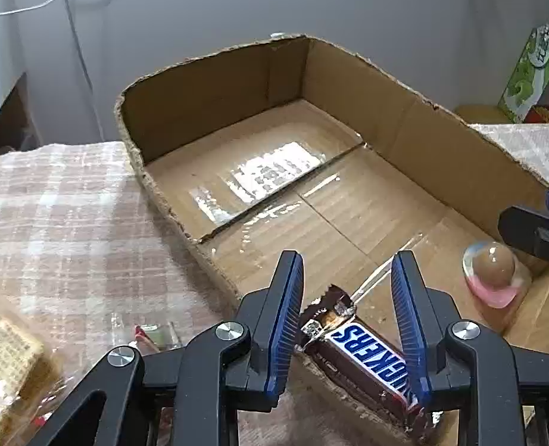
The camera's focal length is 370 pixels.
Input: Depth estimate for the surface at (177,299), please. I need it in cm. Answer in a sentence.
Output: In this image, the depth of the surface at (177,299) is roughly 18.9 centimetres.
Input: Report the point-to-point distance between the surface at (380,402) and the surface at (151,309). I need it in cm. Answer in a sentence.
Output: In the real scene, the surface at (380,402) and the surface at (151,309) are separated by 12.0 centimetres, point to point.
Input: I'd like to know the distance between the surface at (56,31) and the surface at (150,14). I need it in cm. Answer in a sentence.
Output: The distance of the surface at (56,31) from the surface at (150,14) is about 18.5 centimetres.
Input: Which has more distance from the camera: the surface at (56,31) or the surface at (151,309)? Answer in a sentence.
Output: Of the surface at (151,309) and the surface at (56,31), the one farther from the camera is the surface at (56,31).
